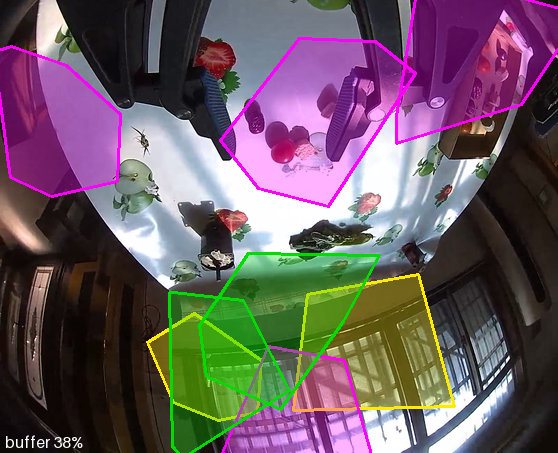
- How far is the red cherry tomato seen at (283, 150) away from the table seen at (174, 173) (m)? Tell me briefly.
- Roughly 0.151 meters in a straight line.
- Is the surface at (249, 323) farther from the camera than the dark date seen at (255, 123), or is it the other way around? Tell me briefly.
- That would be the surface at (249, 323).
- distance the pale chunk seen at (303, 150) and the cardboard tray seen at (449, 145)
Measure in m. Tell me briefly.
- ~0.278 meters
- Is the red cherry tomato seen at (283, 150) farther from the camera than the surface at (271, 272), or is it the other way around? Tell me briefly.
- Looks like the surface at (271, 272).
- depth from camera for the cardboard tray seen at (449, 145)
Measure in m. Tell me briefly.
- Depth: 0.285 meters.
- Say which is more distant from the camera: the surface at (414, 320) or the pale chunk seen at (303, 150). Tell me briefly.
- Looks like the surface at (414, 320).
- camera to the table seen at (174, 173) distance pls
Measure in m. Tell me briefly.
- Its depth is about 0.263 meters.
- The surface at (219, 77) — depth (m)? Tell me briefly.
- The surface at (219, 77) sits about 0.187 meters away.
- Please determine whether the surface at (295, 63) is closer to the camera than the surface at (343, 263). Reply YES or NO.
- YES
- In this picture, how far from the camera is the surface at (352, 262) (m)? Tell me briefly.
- 0.590 meters or so.
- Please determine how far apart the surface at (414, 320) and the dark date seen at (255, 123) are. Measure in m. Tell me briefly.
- It's about 1.650 meters.
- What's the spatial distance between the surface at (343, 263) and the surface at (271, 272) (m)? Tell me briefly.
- The distance is about 0.211 meters.
